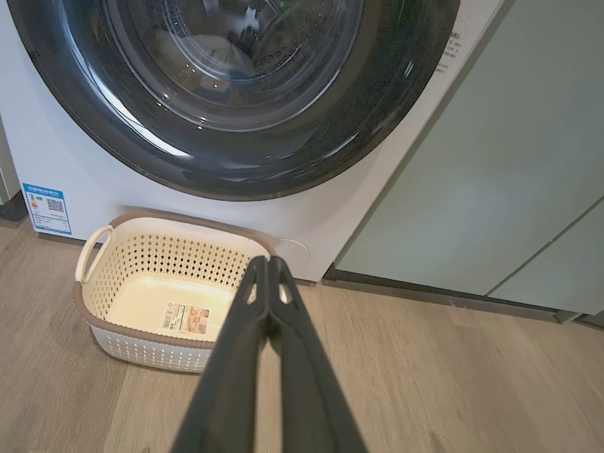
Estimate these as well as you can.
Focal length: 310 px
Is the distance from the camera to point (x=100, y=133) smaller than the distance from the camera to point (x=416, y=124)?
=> Yes.
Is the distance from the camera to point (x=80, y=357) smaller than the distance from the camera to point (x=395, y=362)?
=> Yes.
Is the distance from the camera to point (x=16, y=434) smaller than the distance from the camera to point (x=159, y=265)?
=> Yes.
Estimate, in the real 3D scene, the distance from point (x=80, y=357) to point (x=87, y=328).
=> 51 millimeters.
